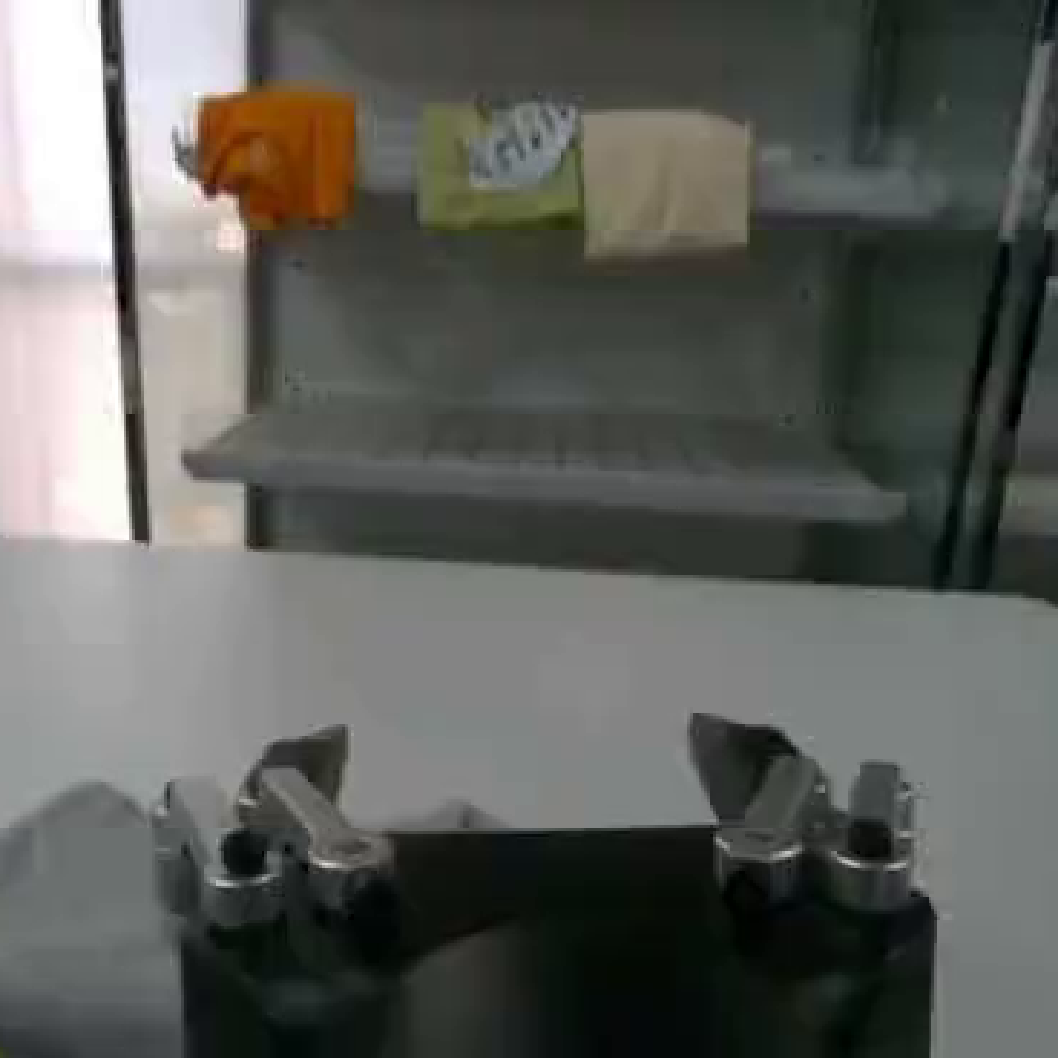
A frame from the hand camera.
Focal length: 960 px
Input: How far back from the lens is the cloth at pixel [668, 159] (m)? Reply in plain English.
Output: Looks like 1.080 meters.
Input: How about the cloth at pixel [668, 159], does it exceed 0.3 meters across? Reply YES or NO.
Output: NO.
